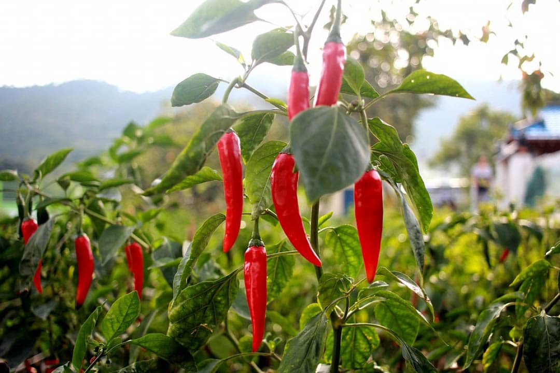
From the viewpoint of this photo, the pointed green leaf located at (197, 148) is 14.1 in away.
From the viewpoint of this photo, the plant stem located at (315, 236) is 17.7 in away.
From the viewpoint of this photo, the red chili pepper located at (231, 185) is 16.5 in away.
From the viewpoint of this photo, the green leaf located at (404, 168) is 16.8 in away.
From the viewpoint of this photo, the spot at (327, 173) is 12.6 in away.
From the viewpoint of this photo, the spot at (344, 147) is 13.1 in away.
